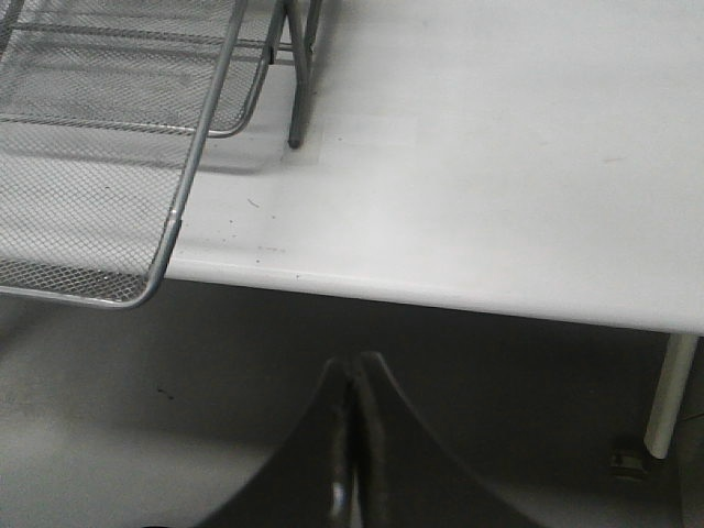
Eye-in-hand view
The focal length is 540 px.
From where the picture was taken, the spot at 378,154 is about 43 cm away.
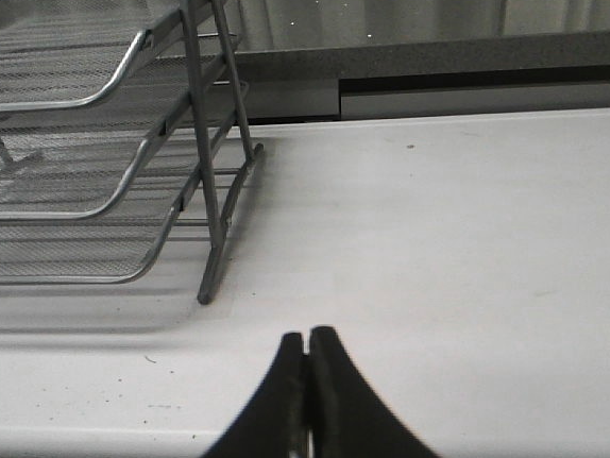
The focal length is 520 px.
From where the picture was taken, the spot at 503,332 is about 35 cm away.
